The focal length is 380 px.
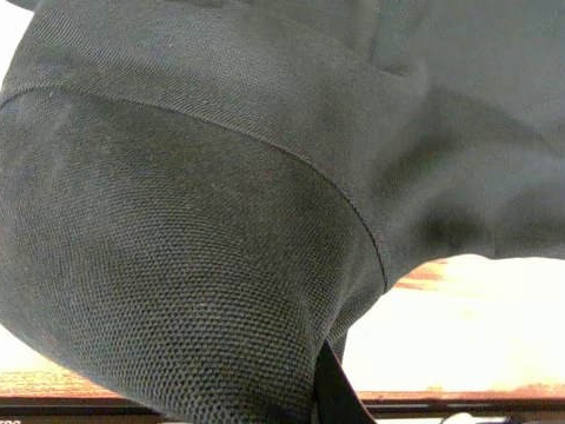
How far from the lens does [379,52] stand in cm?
21.0

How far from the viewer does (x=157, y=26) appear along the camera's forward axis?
14.3cm

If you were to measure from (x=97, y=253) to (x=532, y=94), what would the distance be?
9.97 inches

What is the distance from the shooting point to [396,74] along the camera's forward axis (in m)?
0.213

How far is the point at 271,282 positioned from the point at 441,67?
7.64 inches

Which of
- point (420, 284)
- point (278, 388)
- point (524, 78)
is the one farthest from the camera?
point (420, 284)

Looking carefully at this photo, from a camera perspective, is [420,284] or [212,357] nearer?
[212,357]

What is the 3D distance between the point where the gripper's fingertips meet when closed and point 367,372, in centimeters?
23.0

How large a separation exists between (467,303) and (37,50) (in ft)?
0.995

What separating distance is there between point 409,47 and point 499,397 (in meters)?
0.324

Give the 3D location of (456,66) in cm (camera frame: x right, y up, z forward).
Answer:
(10.2, 8.6, 22.0)

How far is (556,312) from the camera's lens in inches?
12.43

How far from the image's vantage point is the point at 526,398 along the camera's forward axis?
1.163 feet

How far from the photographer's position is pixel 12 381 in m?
0.233

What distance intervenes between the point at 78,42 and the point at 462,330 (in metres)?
0.311

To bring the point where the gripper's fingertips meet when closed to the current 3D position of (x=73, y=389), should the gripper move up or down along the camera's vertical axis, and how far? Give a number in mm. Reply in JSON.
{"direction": "down", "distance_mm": 78}

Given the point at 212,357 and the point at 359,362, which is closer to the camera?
the point at 212,357

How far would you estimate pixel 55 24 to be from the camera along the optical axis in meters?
0.138

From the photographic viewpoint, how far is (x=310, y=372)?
70 mm

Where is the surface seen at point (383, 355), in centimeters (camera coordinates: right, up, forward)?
(7.8, -11.1, 29.2)

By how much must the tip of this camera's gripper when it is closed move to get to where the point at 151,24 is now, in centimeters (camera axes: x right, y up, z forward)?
(-5.1, 10.4, 4.8)

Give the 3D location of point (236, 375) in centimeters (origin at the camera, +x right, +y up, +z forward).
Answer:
(-0.8, -2.9, 6.9)

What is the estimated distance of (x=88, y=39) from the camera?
136mm

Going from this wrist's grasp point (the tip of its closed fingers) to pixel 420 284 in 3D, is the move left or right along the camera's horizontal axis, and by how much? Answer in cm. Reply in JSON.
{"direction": "right", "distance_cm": 9.7}

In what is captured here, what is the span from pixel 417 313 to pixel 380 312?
0.101 ft

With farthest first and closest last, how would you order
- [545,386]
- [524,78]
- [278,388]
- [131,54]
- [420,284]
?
[545,386], [420,284], [524,78], [131,54], [278,388]
